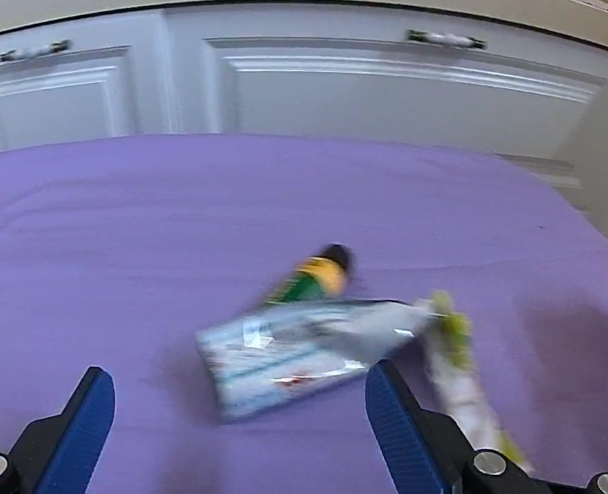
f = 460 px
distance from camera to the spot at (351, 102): 63.8 cm.
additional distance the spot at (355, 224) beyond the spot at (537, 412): 11.7 cm.
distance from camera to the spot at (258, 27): 56.7 cm.
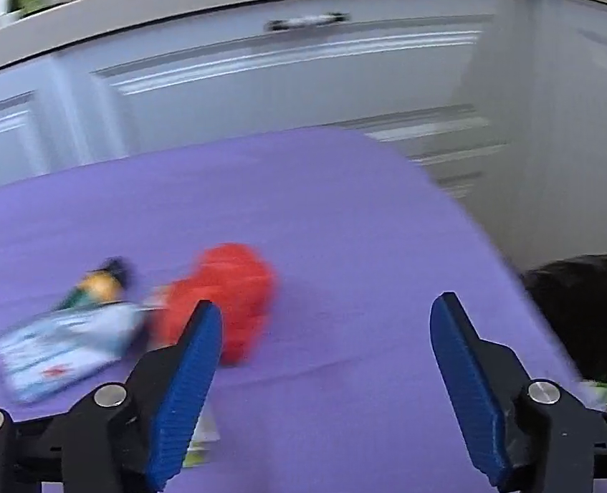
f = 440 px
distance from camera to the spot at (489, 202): 87.2 cm.
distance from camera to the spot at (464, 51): 65.9 cm.
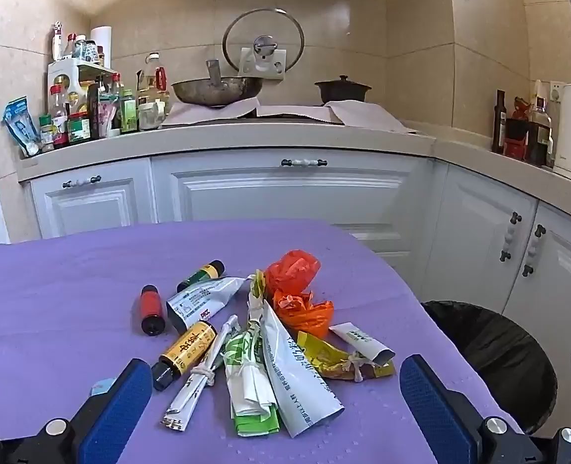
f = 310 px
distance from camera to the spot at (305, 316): 25.4 cm.
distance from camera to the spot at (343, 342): 25.9 cm.
